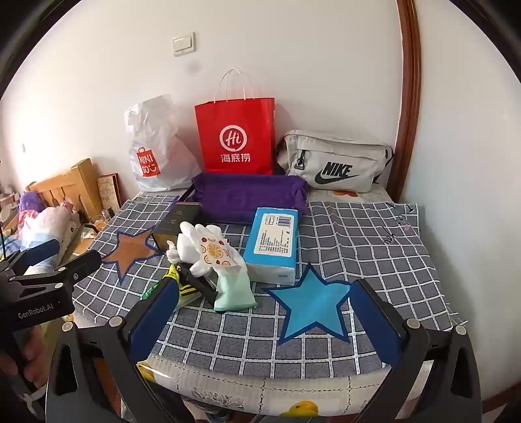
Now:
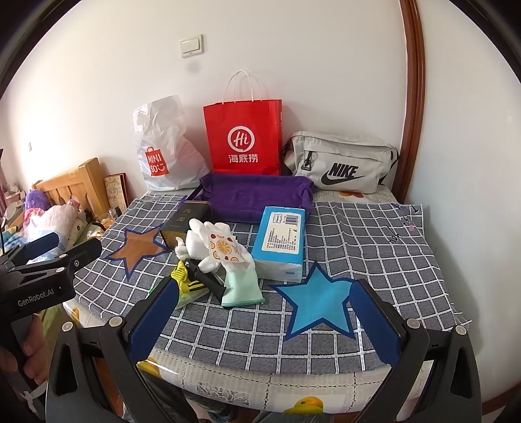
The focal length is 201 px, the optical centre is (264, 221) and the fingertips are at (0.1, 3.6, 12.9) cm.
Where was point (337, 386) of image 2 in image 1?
[331, 390]
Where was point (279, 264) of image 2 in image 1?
[271, 267]
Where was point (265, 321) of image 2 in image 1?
[258, 326]
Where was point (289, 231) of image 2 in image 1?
[282, 233]
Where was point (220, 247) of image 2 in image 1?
[211, 251]
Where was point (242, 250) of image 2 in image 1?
[234, 254]
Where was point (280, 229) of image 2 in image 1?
[272, 231]
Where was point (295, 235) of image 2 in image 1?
[287, 237]
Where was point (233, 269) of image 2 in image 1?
[225, 273]
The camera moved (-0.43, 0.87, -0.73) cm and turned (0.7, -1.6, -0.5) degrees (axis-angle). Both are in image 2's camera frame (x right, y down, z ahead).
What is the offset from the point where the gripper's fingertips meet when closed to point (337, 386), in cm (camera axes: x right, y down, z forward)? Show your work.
In image 1: (331, 390)
Lens distortion: too large to triangulate
Depth by eye ~ 19.7 cm
Right of the camera ~ 10.2 cm
Down from the camera ~ 23.3 cm
From the fingertips = (right, down, depth) - fingertips = (10.2, 23.3, 19.7) - (0.1, 3.6, 12.9) = (10.1, 19.7, 6.8) cm
Between the fingers? no
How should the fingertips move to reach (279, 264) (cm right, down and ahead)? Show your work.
In image 1: (271, 267)
Lens distortion: small
Corrected for the turn = (271, 267) rotated by (-0.7, 1.6, 0.5) degrees = (276, 270)
Parallax in y = 270 - 264 = 6 px, too small to triangulate
Depth by eye ~ 32.8 cm
Right of the camera = (x - centre x) * depth / focal length = (279 - 264) * 32.8 / 201 = 2.4 cm
Down from the camera = (y - centre y) * depth / focal length = (264 - 221) * 32.8 / 201 = 7.0 cm
From the fingertips = (right, down, depth) - fingertips = (2.4, 7.0, 32.8) - (0.1, 3.6, 12.9) = (2.3, 3.4, 19.9) cm
Between the fingers? no
